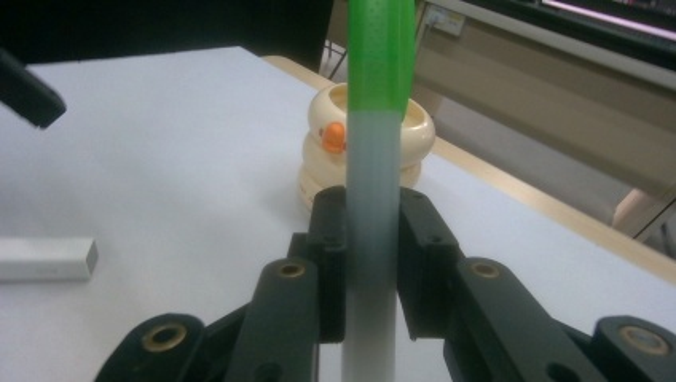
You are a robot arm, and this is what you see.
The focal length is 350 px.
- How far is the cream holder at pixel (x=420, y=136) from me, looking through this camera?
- 260 millimetres
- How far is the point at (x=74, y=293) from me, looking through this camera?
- 207 millimetres
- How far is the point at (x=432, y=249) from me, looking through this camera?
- 73 millimetres
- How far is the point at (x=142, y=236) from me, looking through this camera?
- 250 millimetres
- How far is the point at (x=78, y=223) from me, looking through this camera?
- 246 millimetres
